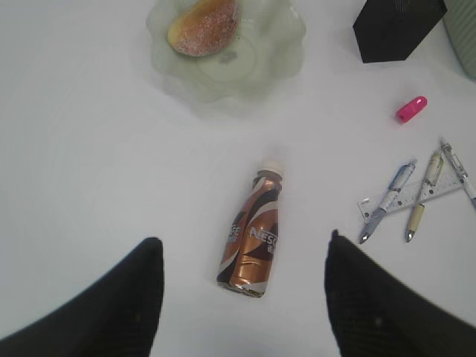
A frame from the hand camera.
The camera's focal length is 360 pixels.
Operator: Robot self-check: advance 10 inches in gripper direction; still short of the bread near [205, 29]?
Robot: yes
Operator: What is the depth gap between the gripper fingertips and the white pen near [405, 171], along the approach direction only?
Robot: The white pen near [405, 171] is 37.1 centimetres ahead.
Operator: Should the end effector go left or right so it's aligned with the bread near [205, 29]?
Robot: Left.
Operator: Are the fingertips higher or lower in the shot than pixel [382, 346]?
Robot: The fingertips are higher in the shot.
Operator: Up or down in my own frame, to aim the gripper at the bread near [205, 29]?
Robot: For pointing at the bread near [205, 29], the required vertical shift in the tool frame is up.
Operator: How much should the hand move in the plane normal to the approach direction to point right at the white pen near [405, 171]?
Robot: The gripper should go 22.5 centimetres to the right and 11.5 centimetres down.
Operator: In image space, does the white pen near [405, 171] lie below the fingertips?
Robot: No.
